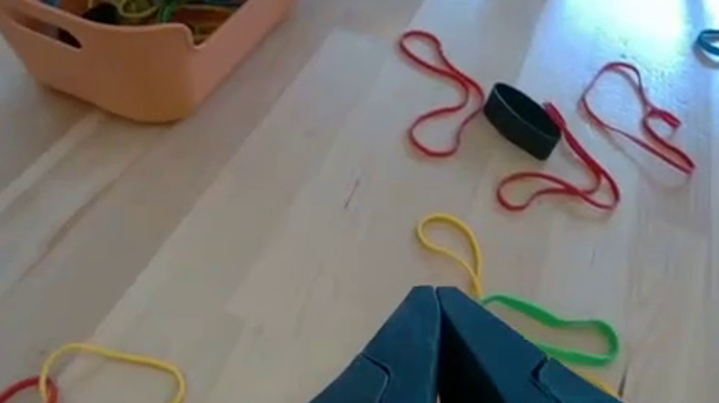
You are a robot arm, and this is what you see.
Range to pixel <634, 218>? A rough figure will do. Pixel <634, 218> sits 323 millimetres from the camera.
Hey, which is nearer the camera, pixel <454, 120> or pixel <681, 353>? From the camera's viewpoint, the closer of pixel <454, 120> and pixel <681, 353> is pixel <681, 353>.
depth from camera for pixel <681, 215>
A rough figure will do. From the viewpoint of this photo, pixel <681, 215> is 329 millimetres away.
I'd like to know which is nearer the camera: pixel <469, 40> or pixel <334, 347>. Between pixel <469, 40> and pixel <334, 347>, the one more in the foreground is pixel <334, 347>.
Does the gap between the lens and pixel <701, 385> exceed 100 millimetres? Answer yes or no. yes
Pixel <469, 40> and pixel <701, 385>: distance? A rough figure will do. Measured in 3D, the distance from pixel <469, 40> to pixel <701, 385> is 280 millimetres.
